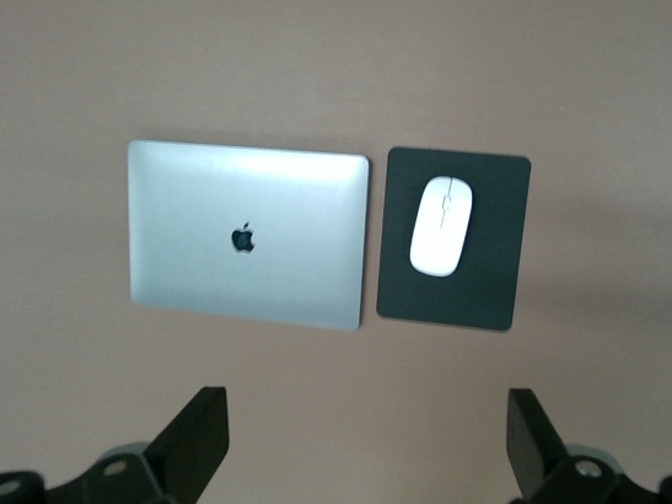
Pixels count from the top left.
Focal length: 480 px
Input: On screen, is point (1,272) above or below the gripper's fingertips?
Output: above
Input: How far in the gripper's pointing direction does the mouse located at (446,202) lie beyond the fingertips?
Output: roughly 38.4 cm
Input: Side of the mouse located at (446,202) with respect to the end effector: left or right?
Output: right
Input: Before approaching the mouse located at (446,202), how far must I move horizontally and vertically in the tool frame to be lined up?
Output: 6.6 cm to the right / 6.3 cm up
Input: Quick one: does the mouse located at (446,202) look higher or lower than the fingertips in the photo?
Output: higher
